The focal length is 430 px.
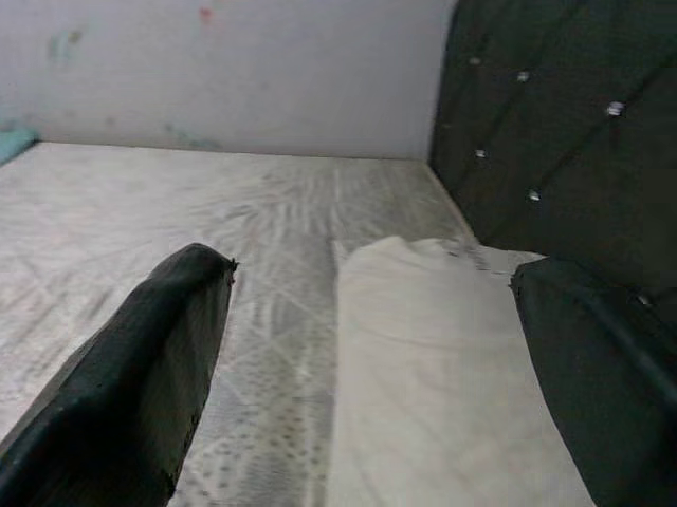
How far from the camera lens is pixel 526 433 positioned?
34.5 cm

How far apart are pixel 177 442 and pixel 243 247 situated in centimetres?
81.0

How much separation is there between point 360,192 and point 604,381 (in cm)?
107.0

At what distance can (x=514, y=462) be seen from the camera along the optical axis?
0.326 metres

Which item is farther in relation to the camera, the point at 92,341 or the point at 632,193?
the point at 632,193

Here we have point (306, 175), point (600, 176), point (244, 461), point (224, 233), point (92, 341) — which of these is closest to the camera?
point (92, 341)

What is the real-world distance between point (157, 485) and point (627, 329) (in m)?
0.077

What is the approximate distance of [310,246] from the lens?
88.7 centimetres

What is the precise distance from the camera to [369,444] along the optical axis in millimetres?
379

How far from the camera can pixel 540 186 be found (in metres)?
0.703

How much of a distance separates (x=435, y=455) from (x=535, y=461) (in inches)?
2.91

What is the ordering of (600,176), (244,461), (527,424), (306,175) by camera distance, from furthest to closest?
(306,175), (600,176), (244,461), (527,424)

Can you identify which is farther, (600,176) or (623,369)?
(600,176)

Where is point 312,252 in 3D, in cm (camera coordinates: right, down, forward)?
(-5.3, 0.5, 86.8)

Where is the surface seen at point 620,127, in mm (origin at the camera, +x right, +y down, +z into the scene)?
(345, -152, 530)

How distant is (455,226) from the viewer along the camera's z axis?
0.987 meters

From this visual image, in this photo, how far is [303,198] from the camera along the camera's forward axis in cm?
108.5

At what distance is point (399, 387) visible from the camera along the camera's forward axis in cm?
41.1

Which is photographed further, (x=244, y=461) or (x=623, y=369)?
(x=244, y=461)

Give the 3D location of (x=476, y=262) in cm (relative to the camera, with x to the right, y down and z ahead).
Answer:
(18.5, 1.6, 58.4)

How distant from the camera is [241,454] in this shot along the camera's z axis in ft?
1.598

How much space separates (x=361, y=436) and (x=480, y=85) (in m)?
0.833

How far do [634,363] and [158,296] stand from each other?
7.5cm
